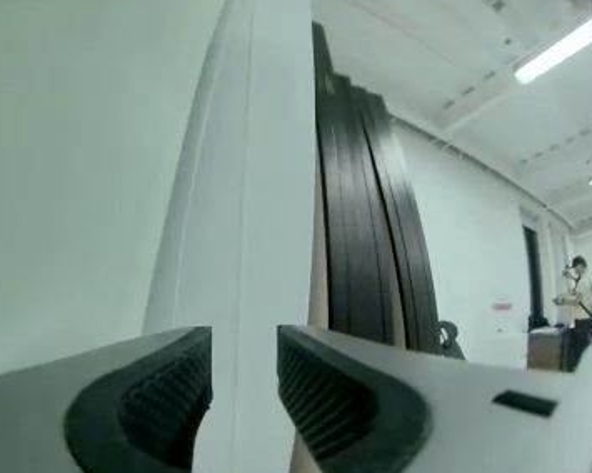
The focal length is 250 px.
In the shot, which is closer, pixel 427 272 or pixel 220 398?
pixel 220 398

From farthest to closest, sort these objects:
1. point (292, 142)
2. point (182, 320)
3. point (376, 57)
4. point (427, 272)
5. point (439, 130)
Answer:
point (439, 130)
point (376, 57)
point (427, 272)
point (292, 142)
point (182, 320)

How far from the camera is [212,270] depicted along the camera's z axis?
0.268 m

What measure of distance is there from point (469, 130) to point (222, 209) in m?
3.603

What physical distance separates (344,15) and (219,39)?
199.3cm

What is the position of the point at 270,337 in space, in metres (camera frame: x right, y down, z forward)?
(-0.026, 0.117, 0.285)

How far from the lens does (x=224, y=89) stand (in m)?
0.315

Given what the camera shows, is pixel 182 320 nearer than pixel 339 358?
No

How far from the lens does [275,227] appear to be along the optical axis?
12.32 inches

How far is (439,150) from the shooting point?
306.3 centimetres

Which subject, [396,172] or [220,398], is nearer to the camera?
[220,398]

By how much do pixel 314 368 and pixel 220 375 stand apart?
0.698 feet

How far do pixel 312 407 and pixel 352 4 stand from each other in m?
2.370

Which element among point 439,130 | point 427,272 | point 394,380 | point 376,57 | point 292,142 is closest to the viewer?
point 394,380

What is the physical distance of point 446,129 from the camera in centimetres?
272.7

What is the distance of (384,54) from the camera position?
1.961 meters

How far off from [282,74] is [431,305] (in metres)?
0.724

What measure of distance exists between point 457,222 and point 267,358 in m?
3.246

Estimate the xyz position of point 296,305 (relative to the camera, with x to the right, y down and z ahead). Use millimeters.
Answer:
(1, 84, 307)

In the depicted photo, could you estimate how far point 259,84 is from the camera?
345mm

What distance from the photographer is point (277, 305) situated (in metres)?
0.296

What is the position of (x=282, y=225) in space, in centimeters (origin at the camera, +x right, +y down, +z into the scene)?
(-1.6, -1.3, 31.7)

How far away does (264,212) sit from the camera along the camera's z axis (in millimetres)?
309
